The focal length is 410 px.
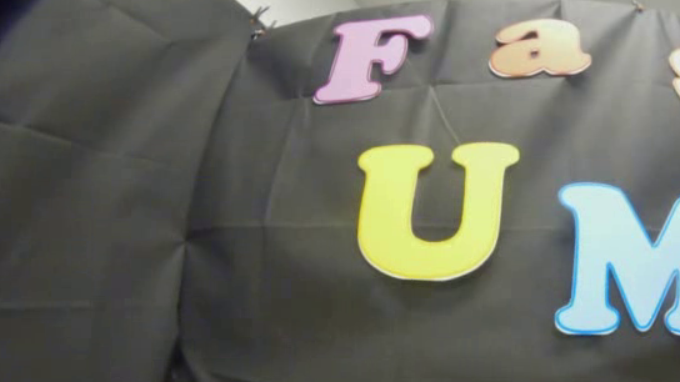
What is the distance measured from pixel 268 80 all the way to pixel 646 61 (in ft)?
3.168

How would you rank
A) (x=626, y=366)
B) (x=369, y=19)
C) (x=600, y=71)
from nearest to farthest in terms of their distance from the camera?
(x=626, y=366) → (x=600, y=71) → (x=369, y=19)

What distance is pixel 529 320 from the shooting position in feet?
1.985

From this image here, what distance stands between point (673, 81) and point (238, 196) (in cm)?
105.1

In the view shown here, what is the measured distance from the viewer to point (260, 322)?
86.1 cm

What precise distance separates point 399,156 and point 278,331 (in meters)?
0.496

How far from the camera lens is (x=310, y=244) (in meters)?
0.868

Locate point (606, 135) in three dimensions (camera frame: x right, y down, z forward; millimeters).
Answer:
(497, -158, 659)

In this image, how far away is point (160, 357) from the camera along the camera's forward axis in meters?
0.924

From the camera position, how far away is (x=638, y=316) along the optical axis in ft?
1.656

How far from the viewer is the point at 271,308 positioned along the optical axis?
85.8 centimetres

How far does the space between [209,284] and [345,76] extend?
66.4 cm

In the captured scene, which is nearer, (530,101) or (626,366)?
(626,366)

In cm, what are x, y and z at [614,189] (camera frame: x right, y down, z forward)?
(48.7, -3.1, 60.8)

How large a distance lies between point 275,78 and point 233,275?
61.8 cm

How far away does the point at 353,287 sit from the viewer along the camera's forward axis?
2.573ft

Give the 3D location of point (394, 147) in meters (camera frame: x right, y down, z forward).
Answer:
(0.110, -0.105, 0.853)

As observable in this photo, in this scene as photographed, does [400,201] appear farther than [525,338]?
Yes

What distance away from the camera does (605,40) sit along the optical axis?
0.728 metres

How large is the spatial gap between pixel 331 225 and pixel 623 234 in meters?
0.582

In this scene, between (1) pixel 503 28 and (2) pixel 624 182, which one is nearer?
(2) pixel 624 182

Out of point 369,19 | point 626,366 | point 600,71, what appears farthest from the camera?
point 369,19

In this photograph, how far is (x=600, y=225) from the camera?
0.595 metres
